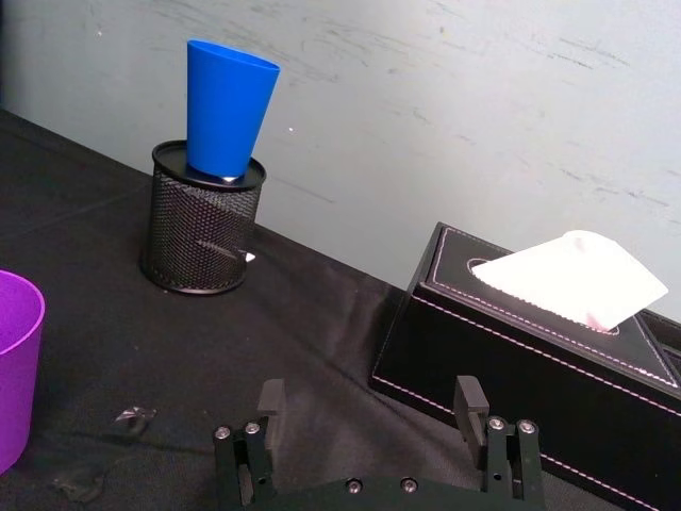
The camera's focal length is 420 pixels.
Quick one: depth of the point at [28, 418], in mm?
Approximately 180 mm

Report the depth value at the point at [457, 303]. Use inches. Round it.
Approximately 10 in

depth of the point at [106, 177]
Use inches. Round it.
Approximately 18 in

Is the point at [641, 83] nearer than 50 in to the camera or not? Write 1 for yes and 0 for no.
1

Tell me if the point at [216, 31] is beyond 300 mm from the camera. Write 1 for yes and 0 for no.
1

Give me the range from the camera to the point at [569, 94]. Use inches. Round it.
Approximately 21 in

